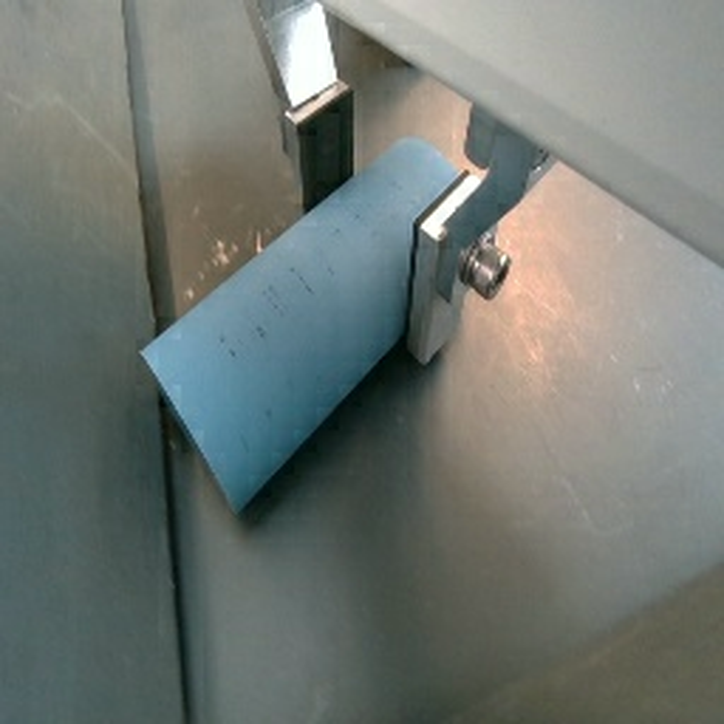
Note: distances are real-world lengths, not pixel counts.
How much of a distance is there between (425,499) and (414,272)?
49 millimetres

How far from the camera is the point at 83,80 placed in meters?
0.18

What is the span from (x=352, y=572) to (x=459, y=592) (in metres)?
0.03

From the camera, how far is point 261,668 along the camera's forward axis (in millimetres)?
106

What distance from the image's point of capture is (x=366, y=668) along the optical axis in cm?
10.6

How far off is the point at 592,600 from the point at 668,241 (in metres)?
0.12

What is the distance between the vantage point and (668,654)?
92mm

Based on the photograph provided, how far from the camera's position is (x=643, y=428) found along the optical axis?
0.13 meters

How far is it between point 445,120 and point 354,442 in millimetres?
134

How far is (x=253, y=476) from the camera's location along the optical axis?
0.393 feet

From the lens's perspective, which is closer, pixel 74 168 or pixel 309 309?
pixel 309 309

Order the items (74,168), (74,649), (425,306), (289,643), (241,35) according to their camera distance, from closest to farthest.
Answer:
(74,649)
(289,643)
(425,306)
(74,168)
(241,35)

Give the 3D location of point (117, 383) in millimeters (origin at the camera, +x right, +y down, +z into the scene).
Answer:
(-66, 4, 122)

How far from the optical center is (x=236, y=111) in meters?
0.21

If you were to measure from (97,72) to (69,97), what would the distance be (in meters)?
0.03

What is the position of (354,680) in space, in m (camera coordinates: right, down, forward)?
(0.000, 0.057, 0.105)

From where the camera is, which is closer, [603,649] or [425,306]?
[603,649]

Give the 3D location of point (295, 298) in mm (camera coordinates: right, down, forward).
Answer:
(-17, -14, 126)

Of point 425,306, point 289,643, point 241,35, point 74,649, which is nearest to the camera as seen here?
point 74,649

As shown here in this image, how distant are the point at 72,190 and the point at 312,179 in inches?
3.15

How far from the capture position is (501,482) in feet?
0.42

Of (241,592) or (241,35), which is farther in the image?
(241,35)

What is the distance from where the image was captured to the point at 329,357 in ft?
0.42
